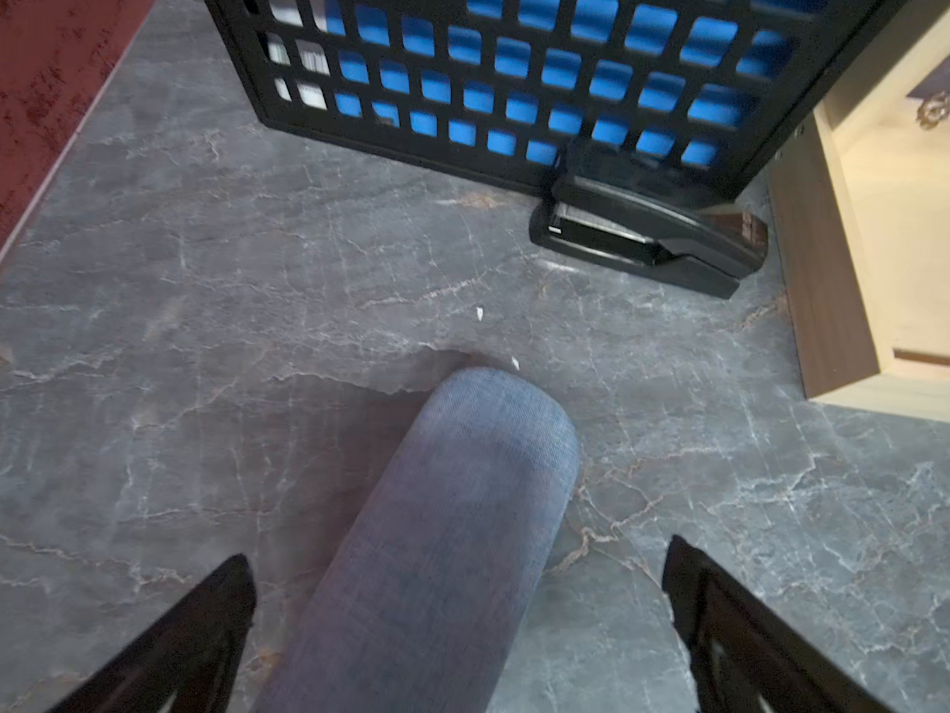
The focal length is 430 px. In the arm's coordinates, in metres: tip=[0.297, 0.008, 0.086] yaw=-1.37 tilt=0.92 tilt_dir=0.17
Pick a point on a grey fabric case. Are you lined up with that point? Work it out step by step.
Grey fabric case: at (440, 532)
Going straight down, the gripper lands at: (460, 567)
Gap right in the image: about -0.006 m
Gap up in the image: about 0.009 m
Image right, in the arm's axes = (cos(yaw), sin(yaw)) = (cos(-1.37), sin(-1.37)) = (0.199, -0.980)
Image up, in the arm's axes = (-sin(yaw), cos(yaw)) = (0.980, 0.199)
Move = gap right * image right + gap up * image up = -0.006 * (0.199, -0.980) + 0.009 * (0.980, 0.199) = (0.008, 0.008) m
New position = tip + move = (0.297, 0.008) + (0.008, 0.008) = (0.305, 0.016) m
Length of the move = sqrt(0.008^2 + 0.008^2) = 0.011 m
Lined up (within 0.02 m)? 0.011 < 0.02, so yes
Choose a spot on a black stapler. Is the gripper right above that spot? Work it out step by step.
Black stapler: at (649, 244)
Going straight down, the gripper lands at: (460, 567)
Gap right in the image: about 0.092 m
Gap up in the image: about 0.128 m
Image right, in the arm's axes = (cos(yaw), sin(yaw)) = (cos(-1.37), sin(-1.37)) = (0.199, -0.980)
Image up, in the arm's axes = (-sin(yaw), cos(yaw)) = (0.980, 0.199)
Move = gap right * image right + gap up * image up = 0.092 * (0.199, -0.980) + 0.128 * (0.980, 0.199) = (0.144, -0.065) m
New position = tip + move = (0.297, 0.008) + (0.144, -0.065) = (0.441, -0.057) m
Length of the move = sqrt(0.144^2 + (-0.065)^2) = 0.158 m
Lined up (within 0.02 m)? 0.158 >= 0.02, so no
